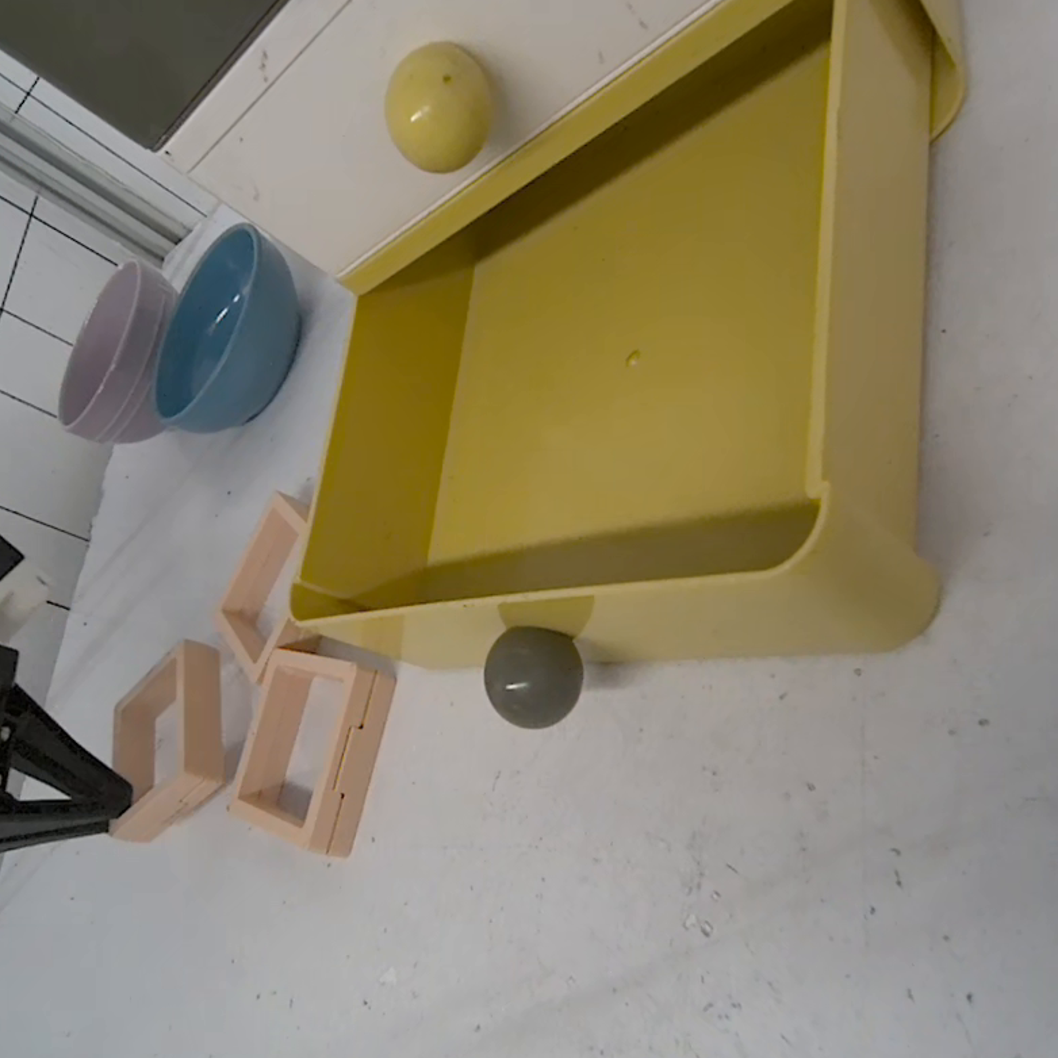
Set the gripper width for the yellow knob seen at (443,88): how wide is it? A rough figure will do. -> Maybe 3 centimeters.
